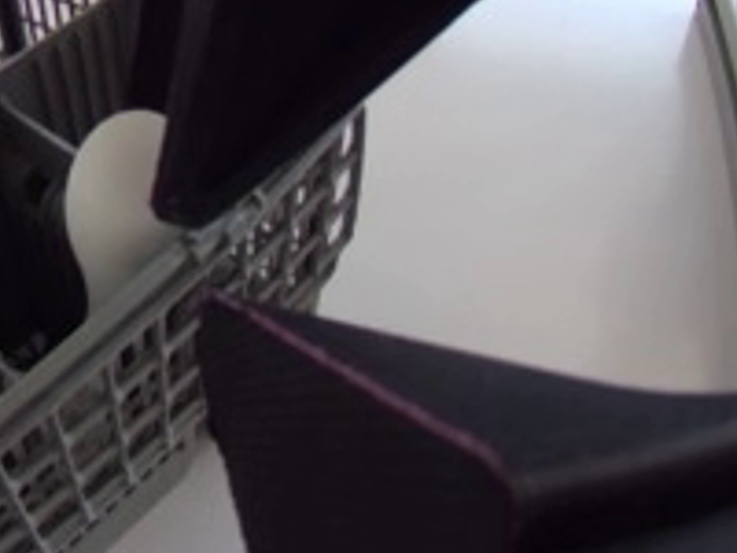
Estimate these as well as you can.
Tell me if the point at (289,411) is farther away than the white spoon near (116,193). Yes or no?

No

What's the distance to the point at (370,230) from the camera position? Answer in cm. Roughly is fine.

32 cm

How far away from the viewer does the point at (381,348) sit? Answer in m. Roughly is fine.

0.08 m

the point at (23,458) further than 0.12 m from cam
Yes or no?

Yes

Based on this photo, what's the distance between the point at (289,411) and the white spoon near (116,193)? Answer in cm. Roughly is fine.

10 cm

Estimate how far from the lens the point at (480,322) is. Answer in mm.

306 mm

